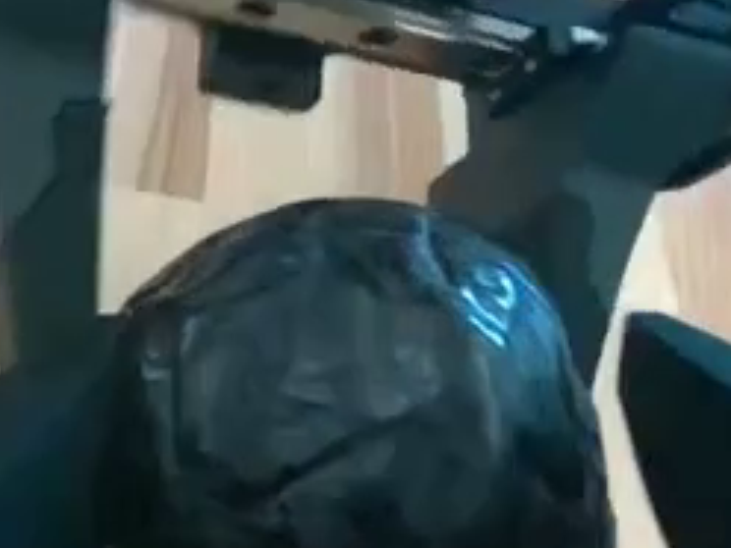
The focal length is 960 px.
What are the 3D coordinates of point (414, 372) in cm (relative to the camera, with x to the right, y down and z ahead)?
(0.5, 0.9, 9.5)

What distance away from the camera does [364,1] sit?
0.137 meters

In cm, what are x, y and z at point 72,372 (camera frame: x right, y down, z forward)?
(-2.7, 0.9, 8.6)

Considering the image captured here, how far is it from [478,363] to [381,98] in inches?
11.61

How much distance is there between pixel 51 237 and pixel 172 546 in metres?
0.043

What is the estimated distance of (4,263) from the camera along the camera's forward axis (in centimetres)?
11.5

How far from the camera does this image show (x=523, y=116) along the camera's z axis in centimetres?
15.7

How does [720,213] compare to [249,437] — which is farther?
[720,213]

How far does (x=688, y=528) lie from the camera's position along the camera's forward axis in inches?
3.76

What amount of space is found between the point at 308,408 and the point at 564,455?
0.027m

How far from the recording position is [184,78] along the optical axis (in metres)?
0.353

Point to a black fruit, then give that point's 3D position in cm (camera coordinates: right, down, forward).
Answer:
(346, 446), at (-0.2, 1.6, 9.2)

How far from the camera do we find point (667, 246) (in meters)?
0.386

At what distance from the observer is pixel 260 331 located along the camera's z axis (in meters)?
0.098

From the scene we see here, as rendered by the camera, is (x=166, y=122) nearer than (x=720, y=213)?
Yes

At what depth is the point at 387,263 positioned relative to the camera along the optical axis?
101 mm

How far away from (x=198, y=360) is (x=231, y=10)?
6.3 centimetres

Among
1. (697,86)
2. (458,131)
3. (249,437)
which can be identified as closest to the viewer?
(249,437)
